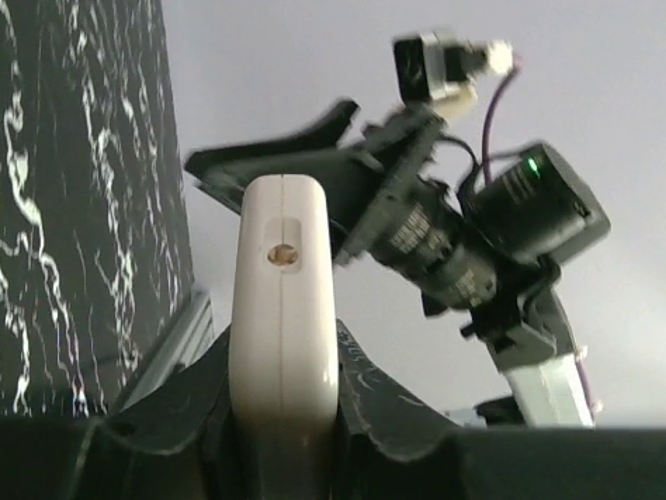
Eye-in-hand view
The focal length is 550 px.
Say whether pixel (x=23, y=274) sits closer to the lens than pixel (x=89, y=207) does. Yes or no?
Answer: Yes
From the camera, how far is pixel (x=347, y=3)? Give it in inches.
Answer: Roughly 29 inches
I'm wondering how far pixel (x=89, y=207) is from pixel (x=520, y=31). Give it in inches.
Answer: Roughly 24 inches
What distance separates pixel (x=23, y=274) from pixel (x=559, y=252)? Give it in inches.
Answer: Roughly 13 inches
Calculate the distance from pixel (x=565, y=87) to pixel (x=162, y=84). Give it in inches.
Answer: Roughly 21 inches
Depth check: which is nearer the camera, pixel (x=520, y=31) or pixel (x=162, y=84)?
Answer: Pixel (x=162, y=84)
